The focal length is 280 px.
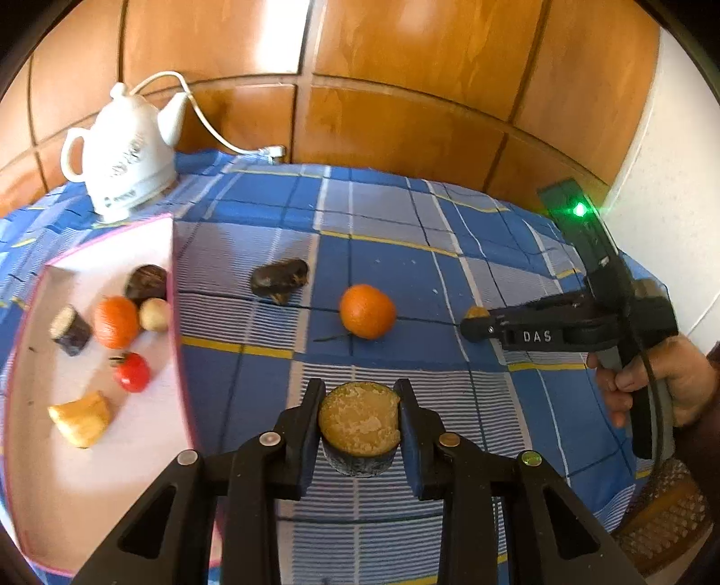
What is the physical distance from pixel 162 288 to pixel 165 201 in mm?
218

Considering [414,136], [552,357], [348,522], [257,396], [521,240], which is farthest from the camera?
[414,136]

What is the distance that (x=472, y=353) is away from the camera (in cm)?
22.2

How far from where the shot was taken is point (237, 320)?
0.198 m

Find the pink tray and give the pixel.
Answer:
(178,315)

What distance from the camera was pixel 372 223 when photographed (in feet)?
1.063

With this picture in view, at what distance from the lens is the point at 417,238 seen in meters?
0.321

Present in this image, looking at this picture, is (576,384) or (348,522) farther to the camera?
(576,384)

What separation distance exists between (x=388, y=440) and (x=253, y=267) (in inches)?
8.11

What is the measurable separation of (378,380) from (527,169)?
559 mm

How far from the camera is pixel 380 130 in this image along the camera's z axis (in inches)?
16.06

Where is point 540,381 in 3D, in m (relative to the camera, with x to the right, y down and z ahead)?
(0.169, 0.063, 0.211)

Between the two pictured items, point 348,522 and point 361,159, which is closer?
point 348,522

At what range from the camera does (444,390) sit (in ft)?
0.632

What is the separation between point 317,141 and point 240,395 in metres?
0.443

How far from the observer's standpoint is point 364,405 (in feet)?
0.321

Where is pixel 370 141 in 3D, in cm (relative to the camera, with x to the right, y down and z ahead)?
(2.1, -30.6, 42.5)

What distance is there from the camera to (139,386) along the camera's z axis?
0.429ft
